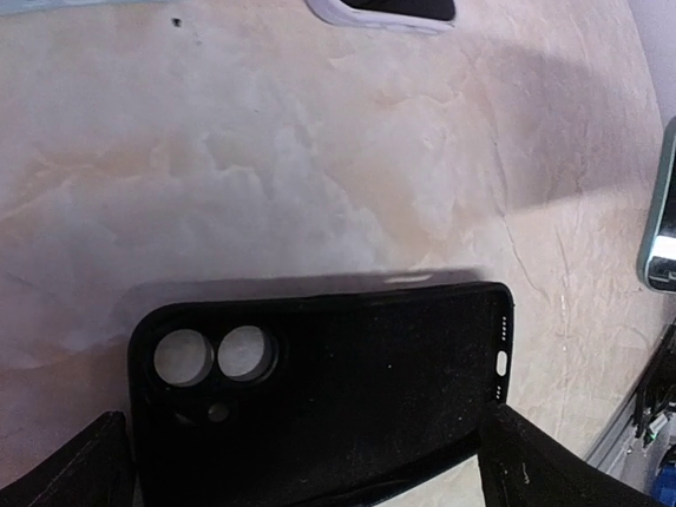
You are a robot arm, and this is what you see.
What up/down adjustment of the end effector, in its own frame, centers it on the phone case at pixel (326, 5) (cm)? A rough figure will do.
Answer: 10cm up
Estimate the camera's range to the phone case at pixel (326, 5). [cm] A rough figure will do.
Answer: approximately 13cm
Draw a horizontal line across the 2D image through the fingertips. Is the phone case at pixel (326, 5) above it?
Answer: yes
